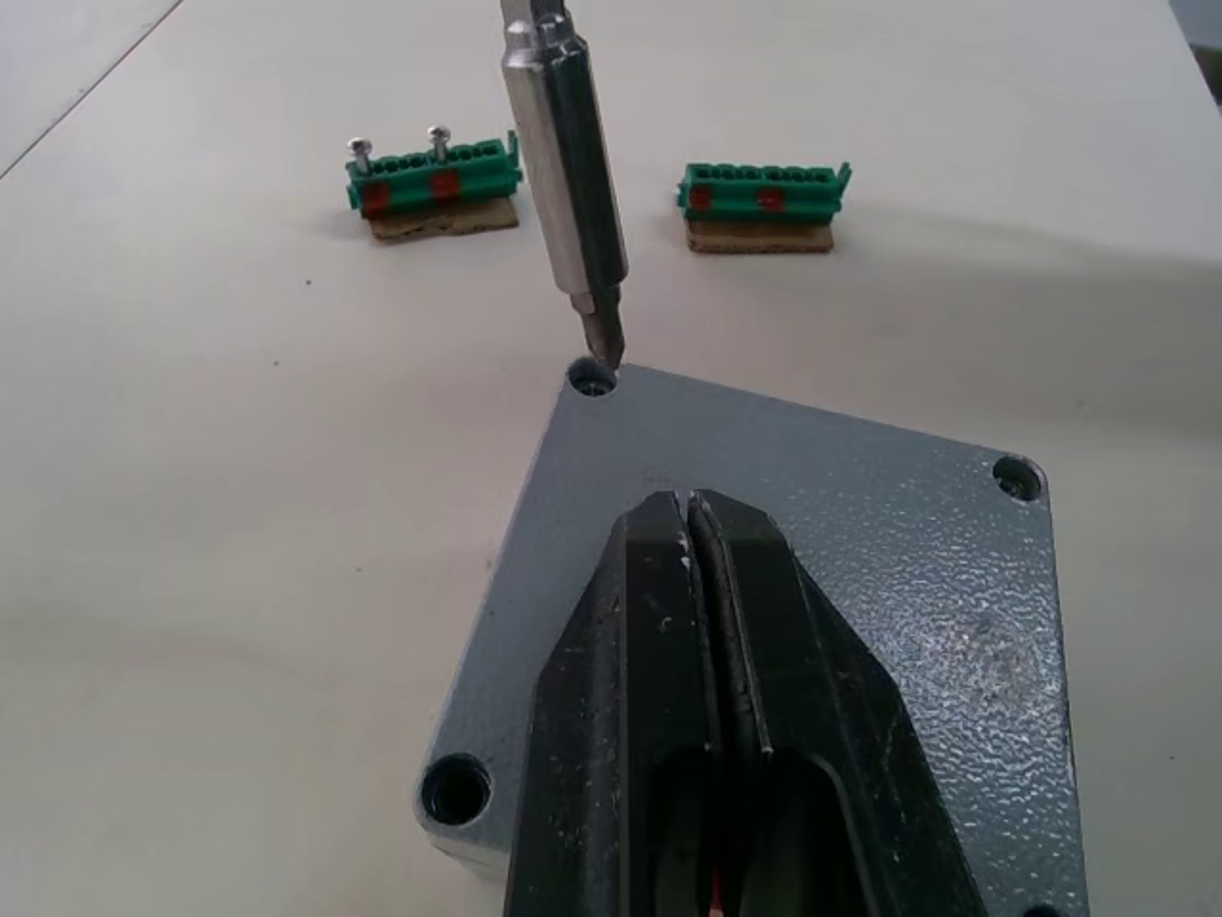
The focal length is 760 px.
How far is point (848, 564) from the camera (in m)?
0.103
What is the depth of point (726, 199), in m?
0.203
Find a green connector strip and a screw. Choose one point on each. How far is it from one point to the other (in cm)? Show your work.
Green connector strip: at (715, 191), depth ≈ 20.2 cm
Screw: at (440, 134), depth ≈ 19.4 cm
Offset across the image ≈ 7.3 cm
Depth offset = 20.2 − 19.4 = 0.8 cm
Straight-line distance = √(offset across the image² + depth offset²) = √(7.3² + 0.8²) = 7.3 cm
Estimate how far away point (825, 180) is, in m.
0.205
